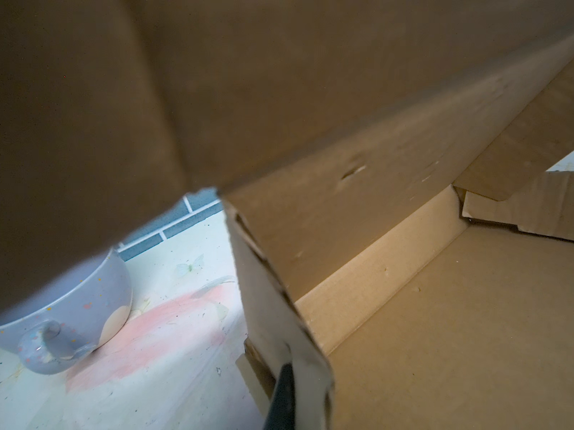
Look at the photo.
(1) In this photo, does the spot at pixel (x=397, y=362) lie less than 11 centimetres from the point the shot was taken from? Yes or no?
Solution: no
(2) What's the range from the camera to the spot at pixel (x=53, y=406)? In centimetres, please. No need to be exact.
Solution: 21 centimetres
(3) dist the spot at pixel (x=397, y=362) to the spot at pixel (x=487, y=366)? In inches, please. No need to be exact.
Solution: 2 inches
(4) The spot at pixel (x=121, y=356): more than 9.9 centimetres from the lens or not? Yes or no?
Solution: yes
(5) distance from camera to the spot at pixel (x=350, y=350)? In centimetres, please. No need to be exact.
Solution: 19 centimetres
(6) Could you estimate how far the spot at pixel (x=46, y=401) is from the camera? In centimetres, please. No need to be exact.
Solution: 22 centimetres
